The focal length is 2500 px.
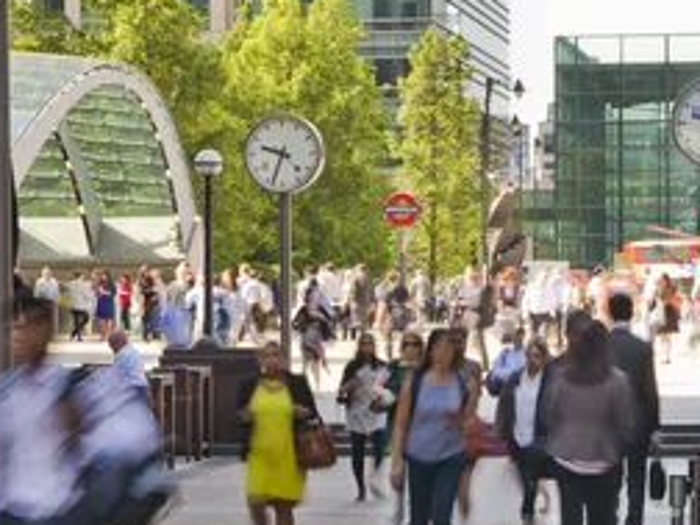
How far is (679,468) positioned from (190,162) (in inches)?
1848

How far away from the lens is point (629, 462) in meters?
17.7

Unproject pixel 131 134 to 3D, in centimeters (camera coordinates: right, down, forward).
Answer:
(-662, -388, 7661)

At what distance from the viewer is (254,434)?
16.1 meters

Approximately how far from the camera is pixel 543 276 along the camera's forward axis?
159ft

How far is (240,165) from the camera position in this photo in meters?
69.5

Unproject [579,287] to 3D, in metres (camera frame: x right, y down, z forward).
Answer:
(5.56, 0.60, 60.41)

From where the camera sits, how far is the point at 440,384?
14629mm

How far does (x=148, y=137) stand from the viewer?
7626 cm

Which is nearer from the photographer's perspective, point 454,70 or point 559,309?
point 559,309

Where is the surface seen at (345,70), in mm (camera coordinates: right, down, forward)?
(-116, -5627, 73585)

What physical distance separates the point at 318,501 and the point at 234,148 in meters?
47.3

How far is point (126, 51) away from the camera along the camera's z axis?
65703 millimetres

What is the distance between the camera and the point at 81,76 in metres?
65.0

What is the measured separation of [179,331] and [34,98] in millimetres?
27890

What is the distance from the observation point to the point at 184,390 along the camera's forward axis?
2775cm

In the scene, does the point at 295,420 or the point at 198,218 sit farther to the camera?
the point at 198,218

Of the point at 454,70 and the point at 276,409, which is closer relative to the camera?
the point at 276,409

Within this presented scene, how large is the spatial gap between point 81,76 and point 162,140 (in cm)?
430

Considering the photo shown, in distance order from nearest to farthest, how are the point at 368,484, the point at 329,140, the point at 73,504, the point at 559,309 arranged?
the point at 73,504 < the point at 368,484 < the point at 559,309 < the point at 329,140

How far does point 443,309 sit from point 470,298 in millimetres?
13712

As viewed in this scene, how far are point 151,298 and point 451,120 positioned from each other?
2019 cm

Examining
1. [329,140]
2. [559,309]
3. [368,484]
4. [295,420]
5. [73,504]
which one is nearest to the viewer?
[73,504]
